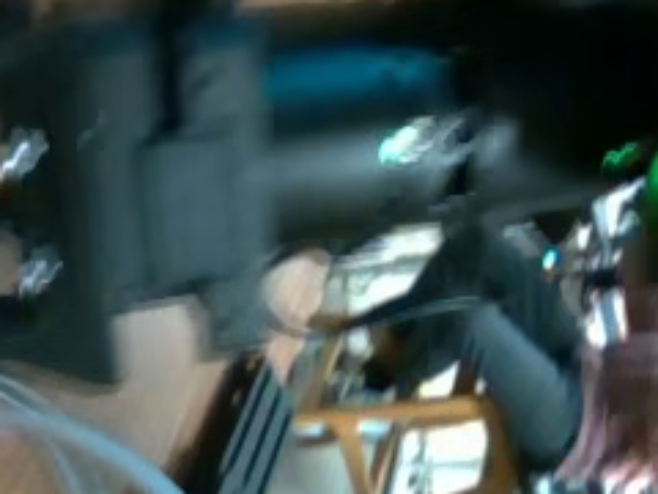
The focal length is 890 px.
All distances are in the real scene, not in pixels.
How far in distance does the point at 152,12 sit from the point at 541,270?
80.92 inches

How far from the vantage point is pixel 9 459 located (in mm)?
390

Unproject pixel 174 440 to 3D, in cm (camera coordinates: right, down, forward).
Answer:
(-9.3, 11.6, 52.1)

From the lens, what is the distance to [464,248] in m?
2.151

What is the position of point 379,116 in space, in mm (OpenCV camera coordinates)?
(10, -27, 188)

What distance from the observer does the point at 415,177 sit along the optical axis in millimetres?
195

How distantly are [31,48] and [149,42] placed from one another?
19 millimetres

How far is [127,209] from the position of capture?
15.0 centimetres

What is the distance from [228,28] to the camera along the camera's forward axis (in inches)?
6.06

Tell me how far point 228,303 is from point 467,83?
0.238 feet

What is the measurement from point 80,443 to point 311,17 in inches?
12.33

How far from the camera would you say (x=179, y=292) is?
159 mm

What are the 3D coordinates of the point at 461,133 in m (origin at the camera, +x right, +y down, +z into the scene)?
(0.028, -0.024, 0.196)

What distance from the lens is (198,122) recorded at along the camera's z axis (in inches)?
6.01

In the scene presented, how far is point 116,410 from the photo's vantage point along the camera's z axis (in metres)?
0.472

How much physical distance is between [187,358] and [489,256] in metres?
1.622

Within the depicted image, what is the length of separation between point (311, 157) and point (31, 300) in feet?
0.210

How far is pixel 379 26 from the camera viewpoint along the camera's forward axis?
193 mm
